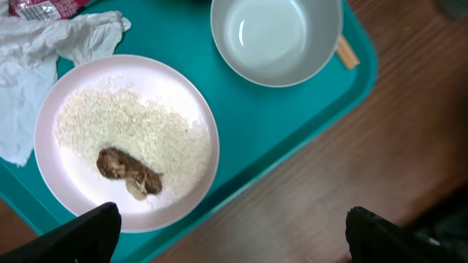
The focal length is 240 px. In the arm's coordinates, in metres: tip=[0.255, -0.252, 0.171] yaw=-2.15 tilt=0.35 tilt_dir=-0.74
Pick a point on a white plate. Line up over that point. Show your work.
White plate: pixel (80, 191)
Where the gripper would land: (225, 145)
Error right in the picture ≈ -0.159 m
Error up in the picture ≈ -0.050 m
Picture right, in the arm's axes = (cos(yaw), sin(yaw)) = (cos(-2.15), sin(-2.15)) = (-0.547, -0.837)
Picture up, in the arm's axes = (-sin(yaw), cos(yaw)) = (0.837, -0.547)
Move = error right * picture right + error up * picture up = -0.159 * (-0.547, -0.837) + (-0.050) * (0.837, -0.547) = (0.045, 0.160) m
New position = tip + move = (0.255, -0.252) + (0.045, 0.160) = (0.300, -0.092) m
Distance to move = sqrt(0.045^2 + 0.160^2) = 0.166 m
Lined up already (within 0.02 m)? 0.166 >= 0.02, so no
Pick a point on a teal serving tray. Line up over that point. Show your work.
Teal serving tray: pixel (270, 119)
Where the gripper would land: (225, 145)
Error right in the picture ≈ 0.052 m
Error up in the picture ≈ 0.029 m
Picture right, in the arm's axes = (cos(yaw), sin(yaw)) = (cos(-2.15), sin(-2.15)) = (-0.547, -0.837)
Picture up, in the arm's axes = (-sin(yaw), cos(yaw)) = (0.837, -0.547)
Move = error right * picture right + error up * picture up = 0.052 * (-0.547, -0.837) + 0.029 * (0.837, -0.547) = (-0.004, -0.059) m
New position = tip + move = (0.255, -0.252) + (-0.004, -0.059) = (0.251, -0.311) m
Distance to move = sqrt((-0.004)^2 + (-0.059)^2) = 0.059 m
Lined up already (within 0.02 m)? 0.059 >= 0.02, so no
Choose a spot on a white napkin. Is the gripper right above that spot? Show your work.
White napkin: pixel (82, 39)
Where the gripper would land: (225, 145)
Error right in the picture ≈ -0.140 m
Error up in the picture ≈ 0.108 m
Picture right, in the arm's axes = (cos(yaw), sin(yaw)) = (cos(-2.15), sin(-2.15)) = (-0.547, -0.837)
Picture up, in the arm's axes = (-sin(yaw), cos(yaw)) = (0.837, -0.547)
Move = error right * picture right + error up * picture up = -0.140 * (-0.547, -0.837) + 0.108 * (0.837, -0.547) = (0.167, 0.058) m
New position = tip + move = (0.255, -0.252) + (0.167, 0.058) = (0.422, -0.194) m
Distance to move = sqrt(0.167^2 + 0.058^2) = 0.177 m
Lined up (within 0.02 m)? 0.177 >= 0.02, so no
